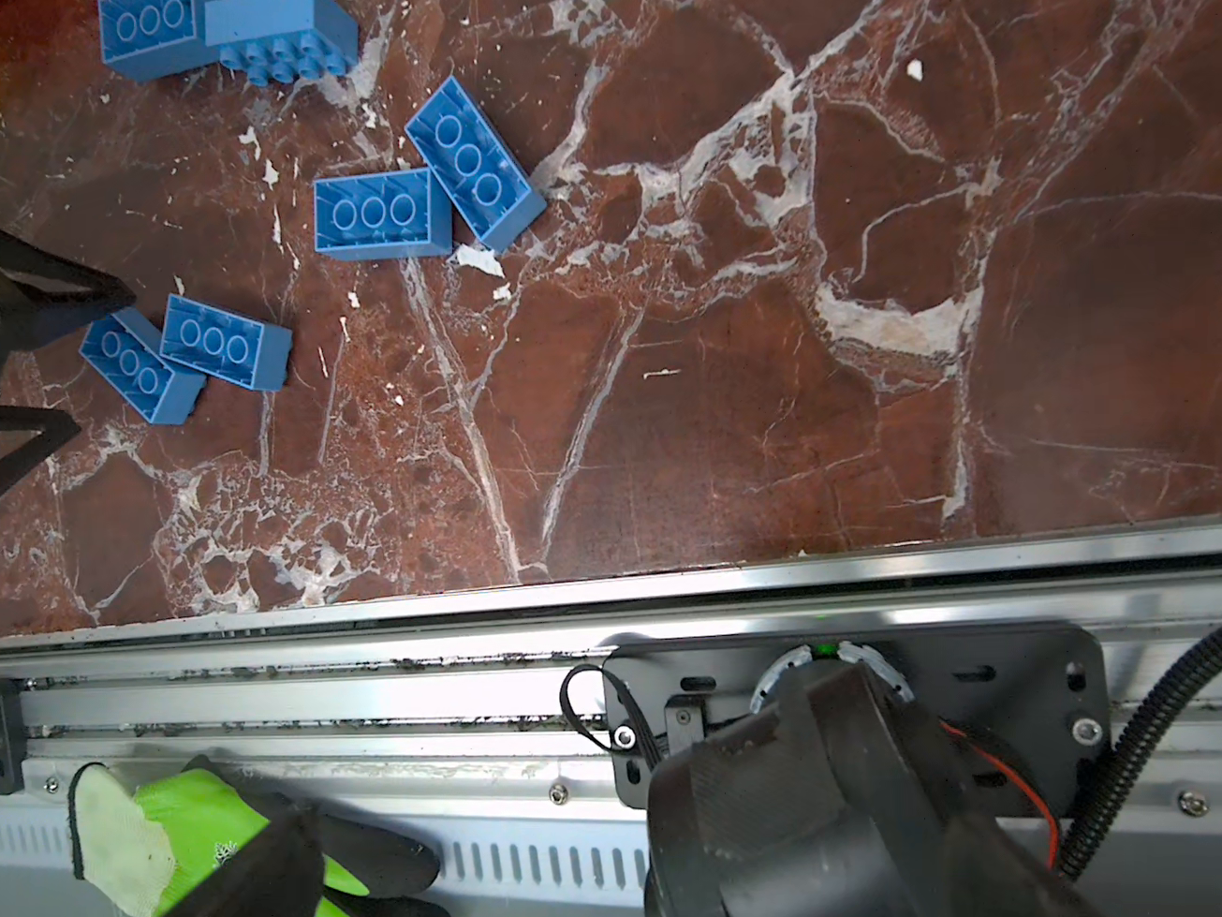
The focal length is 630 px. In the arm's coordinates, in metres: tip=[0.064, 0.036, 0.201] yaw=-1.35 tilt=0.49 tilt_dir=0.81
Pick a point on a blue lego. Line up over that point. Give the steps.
Blue lego: pixel (473, 163)
Going straight down, the gripper lands at: (741, 570)
Gap right in the image ≈ -0.121 m
Gap up in the image ≈ 0.175 m
Image right, in the arm's axes = (cos(yaw), sin(yaw)) = (cos(-1.35), sin(-1.35)) = (0.219, -0.976)
Image up, in the arm's axes = (-sin(yaw), cos(yaw)) = (0.976, 0.219)
Move = gap right × image right + gap up × image up = -0.121 × (0.219, -0.976) + 0.175 × (0.976, 0.219) = (0.144, 0.156) m
Target = tip + move = (0.064, 0.036) + (0.144, 0.156) = (0.208, 0.192) m
Length of the move = √(0.144² + 0.156²) = 0.212 m
Lined up before the move (within 0.02 m)? 0.212 ≥ 0.02, so no
